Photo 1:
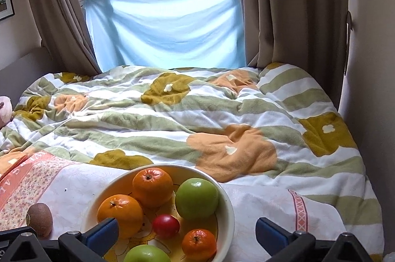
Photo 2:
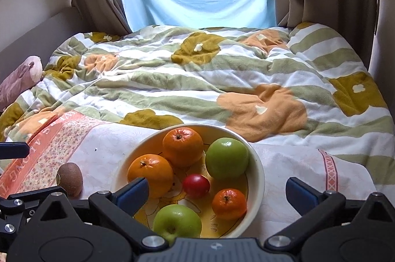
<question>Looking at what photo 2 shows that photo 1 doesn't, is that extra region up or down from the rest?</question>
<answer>Down</answer>
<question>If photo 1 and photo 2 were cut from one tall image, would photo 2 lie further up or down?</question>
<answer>Down</answer>
